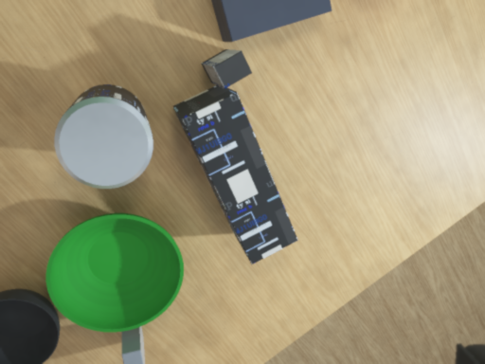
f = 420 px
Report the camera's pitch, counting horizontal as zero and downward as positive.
about 66°
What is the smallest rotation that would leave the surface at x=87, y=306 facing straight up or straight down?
about 50°
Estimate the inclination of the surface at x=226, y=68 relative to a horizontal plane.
about 0°
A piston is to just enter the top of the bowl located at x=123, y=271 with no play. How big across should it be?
about 13 cm
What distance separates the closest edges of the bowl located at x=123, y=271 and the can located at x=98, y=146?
about 5 cm
